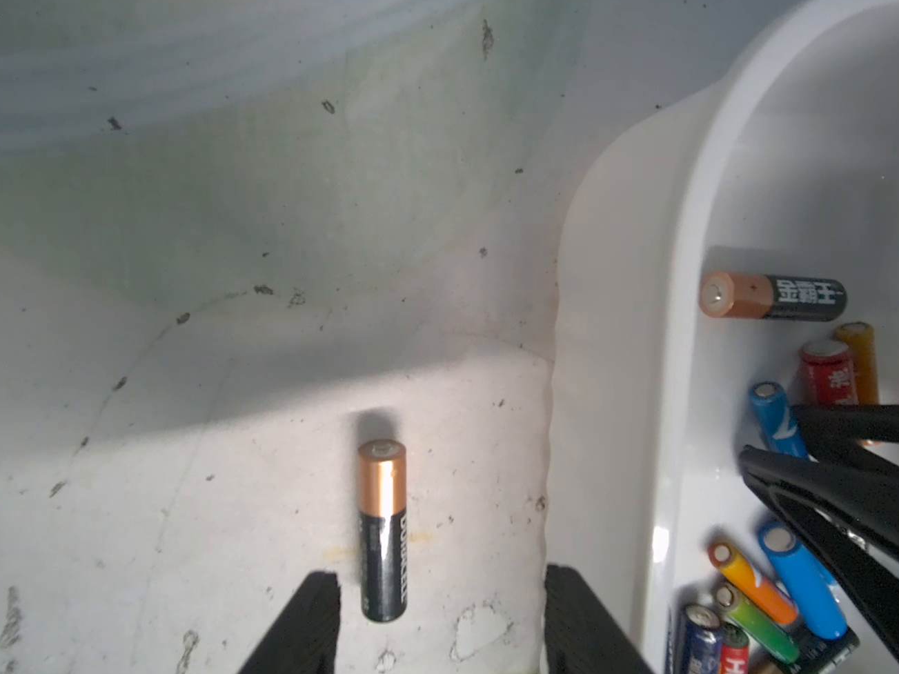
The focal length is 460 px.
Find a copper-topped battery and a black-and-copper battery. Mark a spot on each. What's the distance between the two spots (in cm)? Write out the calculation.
Copper-topped battery: pixel (383, 452), depth ≈ 13.1 cm
Black-and-copper battery: pixel (383, 541), depth ≈ 13.1 cm
Gap across the image ≈ 2.3 cm
Depth gap = 13.1 - 13.1 = 0.0 cm
Distance = √(gap across the image² + depth gap²) = √(2.3² + 0.0²) = 2.3 cm
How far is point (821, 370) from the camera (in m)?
0.16
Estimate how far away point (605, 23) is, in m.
0.13
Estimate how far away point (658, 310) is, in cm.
8.0
